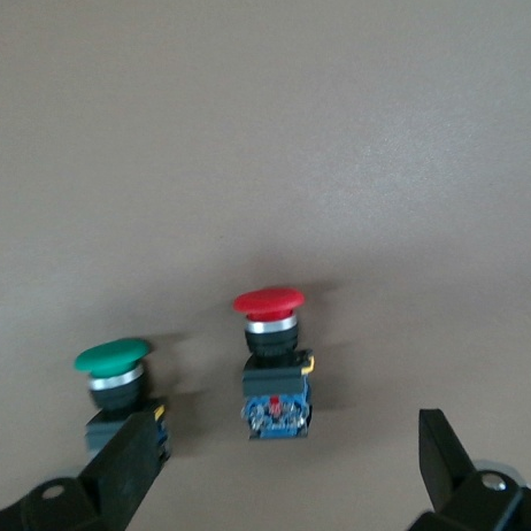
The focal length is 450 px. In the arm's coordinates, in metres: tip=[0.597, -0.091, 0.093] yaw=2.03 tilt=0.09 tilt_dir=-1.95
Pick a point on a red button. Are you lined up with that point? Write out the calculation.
Red button: at (272, 364)
Where the gripper would land: (306, 356)
Error right in the picture ≈ -0.017 m
Error up in the picture ≈ -0.003 m
Picture right, in the arm's axes = (cos(yaw), sin(yaw)) = (cos(2.03), sin(2.03)) = (-0.443, 0.896)
Picture up, in the arm's axes = (-sin(yaw), cos(yaw)) = (-0.896, -0.443)
Move = error right * picture right + error up * picture up = -0.017 * (-0.443, 0.896) + (-0.003) * (-0.896, -0.443) = (0.010, -0.014) m
Goal = tip + move = (0.597, -0.091) + (0.010, -0.014) = (0.607, -0.105) m
Length of the move = sqrt(0.010^2 + (-0.014)^2) = 0.017 m
Lined up (within 0.02 m)? 0.017 < 0.02, so yes
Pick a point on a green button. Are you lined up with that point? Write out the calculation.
Green button: at (120, 393)
Where the gripper would land: (306, 356)
Error right in the picture ≈ -0.105 m
Error up in the picture ≈ -0.020 m
Picture right, in the arm's axes = (cos(yaw), sin(yaw)) = (cos(2.03), sin(2.03)) = (-0.443, 0.896)
Picture up, in the arm's axes = (-sin(yaw), cos(yaw)) = (-0.896, -0.443)
Move = error right * picture right + error up * picture up = -0.105 * (-0.443, 0.896) + (-0.020) * (-0.896, -0.443) = (0.064, -0.085) m
Goal = tip + move = (0.597, -0.091) + (0.064, -0.085) = (0.661, -0.176) m
Length of the move = sqrt(0.064^2 + (-0.085)^2) = 0.106 m
Lined up (within 0.02 m)? 0.106 >= 0.02, so no
